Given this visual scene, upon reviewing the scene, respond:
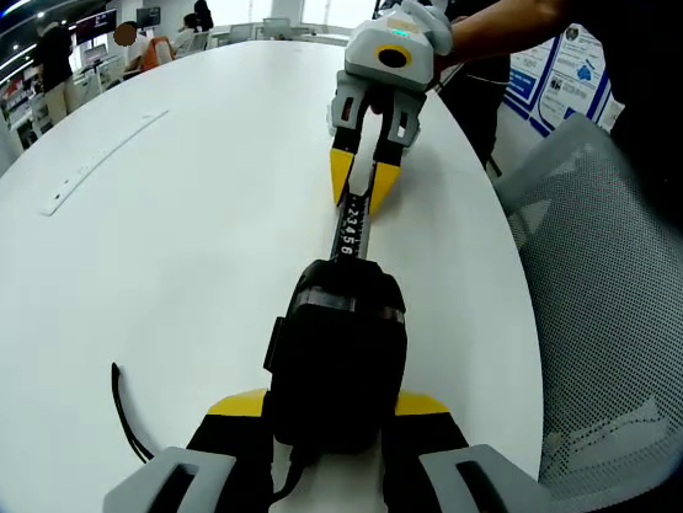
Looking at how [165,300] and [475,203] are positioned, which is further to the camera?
[475,203]

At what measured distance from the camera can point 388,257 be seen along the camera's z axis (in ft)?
0.698

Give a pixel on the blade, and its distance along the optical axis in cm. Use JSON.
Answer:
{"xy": [351, 226], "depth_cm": 22.4}

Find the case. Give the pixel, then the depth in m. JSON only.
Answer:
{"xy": [336, 351], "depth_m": 0.079}

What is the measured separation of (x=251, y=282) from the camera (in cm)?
18.3

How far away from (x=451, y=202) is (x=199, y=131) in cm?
36.4

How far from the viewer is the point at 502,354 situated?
0.169m

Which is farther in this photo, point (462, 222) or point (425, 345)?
point (462, 222)

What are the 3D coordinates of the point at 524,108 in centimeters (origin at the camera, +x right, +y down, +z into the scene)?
(144.8, -118.8, 144.0)

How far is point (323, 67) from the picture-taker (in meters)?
0.642

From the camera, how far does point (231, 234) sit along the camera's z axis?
0.681ft

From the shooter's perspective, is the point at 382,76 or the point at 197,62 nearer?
the point at 382,76

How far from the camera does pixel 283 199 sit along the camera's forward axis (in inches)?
9.46

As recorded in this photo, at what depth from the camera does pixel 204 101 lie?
0.406m

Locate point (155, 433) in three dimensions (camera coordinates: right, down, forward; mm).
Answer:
(-119, 111, 105)

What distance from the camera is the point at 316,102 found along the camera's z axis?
41.6cm

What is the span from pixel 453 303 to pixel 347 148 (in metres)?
0.164

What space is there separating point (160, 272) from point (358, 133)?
0.211 metres
